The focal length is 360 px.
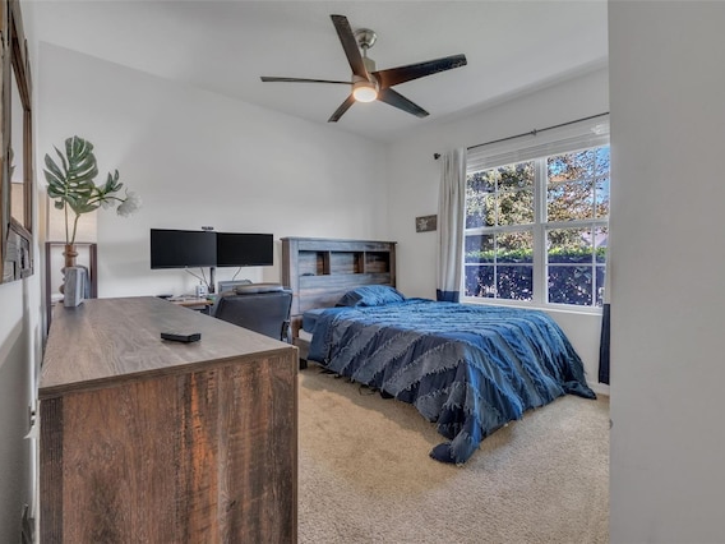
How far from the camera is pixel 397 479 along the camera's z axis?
5.80ft

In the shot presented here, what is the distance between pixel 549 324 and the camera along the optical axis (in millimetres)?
2981

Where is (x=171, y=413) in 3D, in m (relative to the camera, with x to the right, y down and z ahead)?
(-0.37, 0.27, 0.71)

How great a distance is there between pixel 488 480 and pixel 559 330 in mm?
1849

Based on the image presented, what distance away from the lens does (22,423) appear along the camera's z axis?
1209 mm

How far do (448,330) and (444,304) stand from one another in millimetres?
1286

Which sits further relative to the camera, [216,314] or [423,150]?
[423,150]

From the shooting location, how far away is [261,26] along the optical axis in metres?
2.55

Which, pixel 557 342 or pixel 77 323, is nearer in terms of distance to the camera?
pixel 77 323

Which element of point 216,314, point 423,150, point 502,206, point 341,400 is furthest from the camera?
point 423,150

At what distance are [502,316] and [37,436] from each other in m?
2.94

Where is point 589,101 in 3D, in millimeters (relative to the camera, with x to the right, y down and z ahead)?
(2006, -1505, 3084)

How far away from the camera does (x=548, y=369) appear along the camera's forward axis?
2769mm

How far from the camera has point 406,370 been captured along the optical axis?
2.45 metres

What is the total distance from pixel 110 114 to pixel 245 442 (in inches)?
133

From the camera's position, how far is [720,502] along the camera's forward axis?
0.55 metres

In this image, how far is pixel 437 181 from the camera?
4387mm

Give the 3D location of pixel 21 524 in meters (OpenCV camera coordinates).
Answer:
(-0.97, 0.72, 1.05)

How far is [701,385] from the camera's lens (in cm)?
57

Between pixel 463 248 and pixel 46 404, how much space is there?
12.6 ft

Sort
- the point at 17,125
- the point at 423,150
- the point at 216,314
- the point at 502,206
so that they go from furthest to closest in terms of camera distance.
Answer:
the point at 423,150, the point at 502,206, the point at 216,314, the point at 17,125

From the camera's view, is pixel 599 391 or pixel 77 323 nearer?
pixel 77 323

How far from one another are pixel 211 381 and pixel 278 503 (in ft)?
1.09
